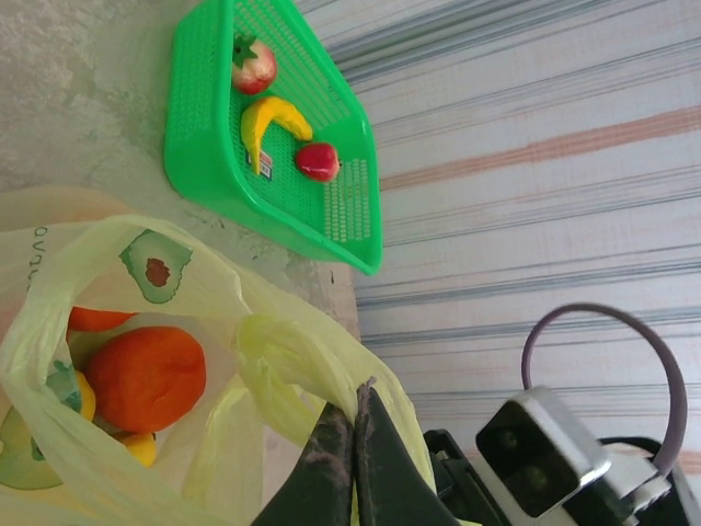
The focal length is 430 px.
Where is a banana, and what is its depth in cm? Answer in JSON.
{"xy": [268, 110], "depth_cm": 51.1}
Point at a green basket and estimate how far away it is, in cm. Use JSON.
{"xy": [330, 221], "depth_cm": 66.4}
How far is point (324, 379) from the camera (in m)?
0.09
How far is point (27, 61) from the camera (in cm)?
28.7
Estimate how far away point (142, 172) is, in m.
0.37
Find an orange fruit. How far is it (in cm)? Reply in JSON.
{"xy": [147, 377], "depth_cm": 27.2}
